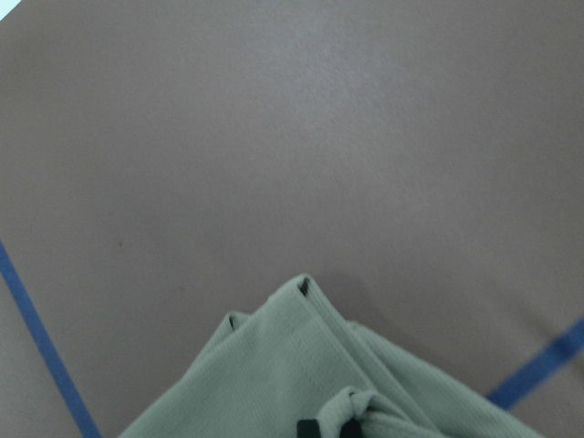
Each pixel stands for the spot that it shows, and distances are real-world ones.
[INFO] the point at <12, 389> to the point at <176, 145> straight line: 18 cm
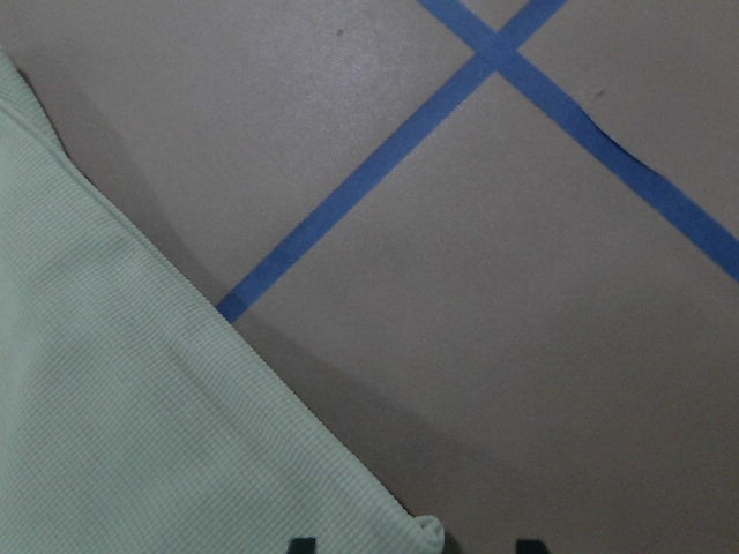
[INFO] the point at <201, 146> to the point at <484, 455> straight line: 16 cm
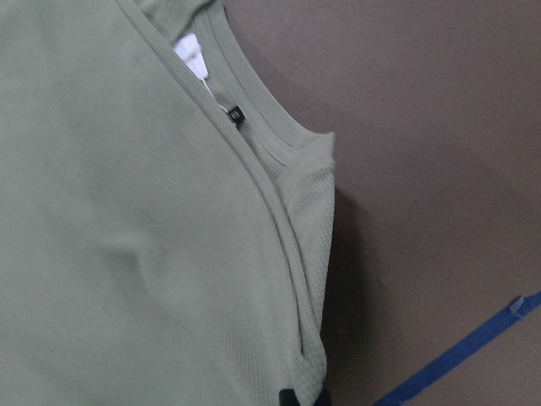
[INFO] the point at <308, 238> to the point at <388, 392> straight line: 14 cm
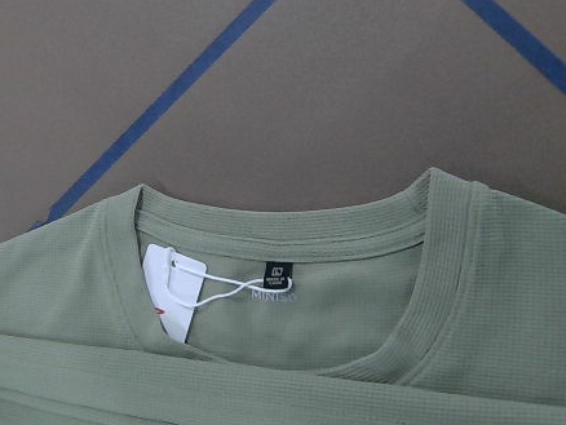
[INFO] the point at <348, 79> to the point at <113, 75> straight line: 15 cm
